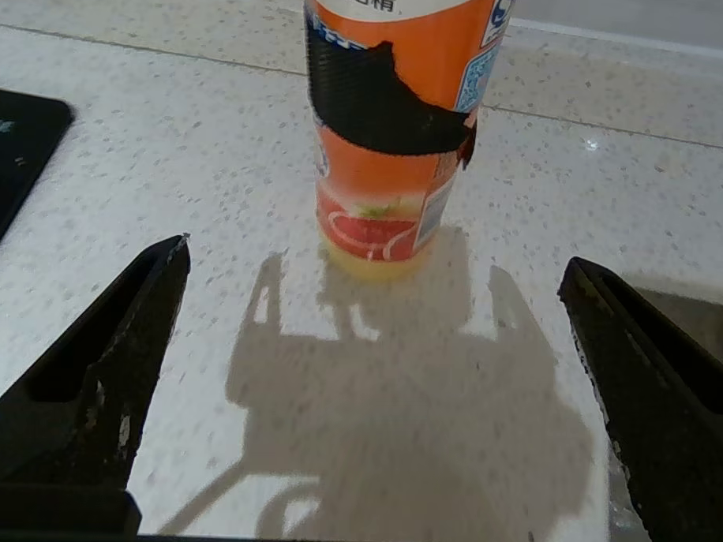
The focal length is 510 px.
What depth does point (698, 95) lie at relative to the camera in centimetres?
29.7

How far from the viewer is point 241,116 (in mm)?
280

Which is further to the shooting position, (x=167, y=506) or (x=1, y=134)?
(x=1, y=134)

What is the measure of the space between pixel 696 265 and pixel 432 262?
0.127 m

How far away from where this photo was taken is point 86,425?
2.84 inches

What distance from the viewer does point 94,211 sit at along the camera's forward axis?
0.250 metres

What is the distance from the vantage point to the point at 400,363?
0.226 meters

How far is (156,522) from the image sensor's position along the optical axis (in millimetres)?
189

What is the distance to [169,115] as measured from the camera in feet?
0.912

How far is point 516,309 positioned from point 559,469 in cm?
7.0

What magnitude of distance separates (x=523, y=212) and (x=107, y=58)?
0.251 metres

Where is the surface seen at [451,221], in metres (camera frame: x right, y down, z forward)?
(0.044, -0.025, 0.259)

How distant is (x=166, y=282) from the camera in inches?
4.24

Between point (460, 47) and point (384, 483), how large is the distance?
158mm

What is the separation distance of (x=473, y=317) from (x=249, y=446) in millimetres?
113

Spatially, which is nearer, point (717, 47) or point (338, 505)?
point (338, 505)

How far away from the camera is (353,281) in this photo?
242 millimetres

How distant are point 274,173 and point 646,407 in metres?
0.213

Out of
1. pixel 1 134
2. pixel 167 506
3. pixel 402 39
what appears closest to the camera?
pixel 402 39

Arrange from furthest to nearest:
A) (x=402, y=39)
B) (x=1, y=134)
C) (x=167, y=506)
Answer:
(x=1, y=134)
(x=167, y=506)
(x=402, y=39)

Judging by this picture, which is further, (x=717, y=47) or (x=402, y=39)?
(x=717, y=47)

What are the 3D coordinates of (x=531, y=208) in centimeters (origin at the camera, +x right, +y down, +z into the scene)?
(8.5, -3.1, 26.4)

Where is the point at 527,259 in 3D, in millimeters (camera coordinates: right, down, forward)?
(79, -5, 251)
